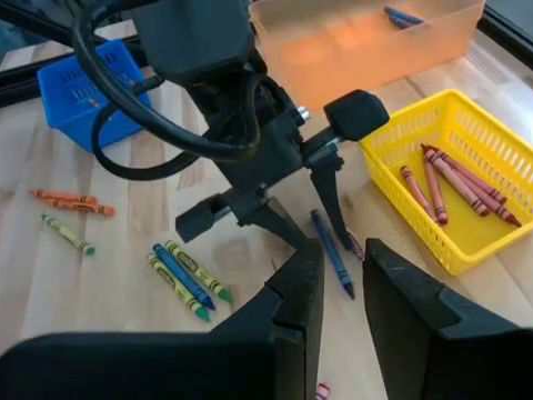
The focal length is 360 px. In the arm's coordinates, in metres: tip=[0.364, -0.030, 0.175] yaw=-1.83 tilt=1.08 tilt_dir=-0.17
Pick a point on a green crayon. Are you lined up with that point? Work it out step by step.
Green crayon: pixel (158, 266)
Going straight down, the gripper lands at: (373, 397)
Error right in the picture ≈ -0.179 m
Error up in the picture ≈ 0.108 m
Picture right, in the arm's axes = (cos(yaw), sin(yaw)) = (cos(-1.83), sin(-1.83)) = (-0.256, -0.967)
Picture up, in the arm's axes = (-sin(yaw), cos(yaw)) = (0.967, -0.256)
Move = error right × picture right + error up × picture up = -0.179 × (-0.256, -0.967) + 0.108 × (0.967, -0.256) = (0.150, 0.145) m
Goal = tip + move = (0.364, -0.030) + (0.150, 0.145) = (0.514, 0.115) m
Length of the move = √(0.150² + 0.145²) = 0.209 m
Lined up (within 0.02 m)? 0.209 ≥ 0.02, so no
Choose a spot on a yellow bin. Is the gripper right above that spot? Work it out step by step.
Yellow bin: pixel (444, 122)
Going straight down, the gripper lands at: (373, 397)
Error right in the picture ≈ 0.096 m
Error up in the picture ≈ 0.232 m
Picture right, in the arm's axes = (cos(yaw), sin(yaw)) = (cos(-1.83), sin(-1.83)) = (-0.256, -0.967)
Picture up, in the arm's axes = (-sin(yaw), cos(yaw)) = (0.967, -0.256)
Move = error right × picture right + error up × picture up = 0.096 × (-0.256, -0.967) + 0.232 × (0.967, -0.256) = (0.200, -0.152) m
Goal = tip + move = (0.364, -0.030) + (0.200, -0.152) = (0.564, -0.182) m
Length of the move = √(0.200² + (-0.152)²) = 0.251 m
Lined up (within 0.02 m)? 0.251 ≥ 0.02, so no
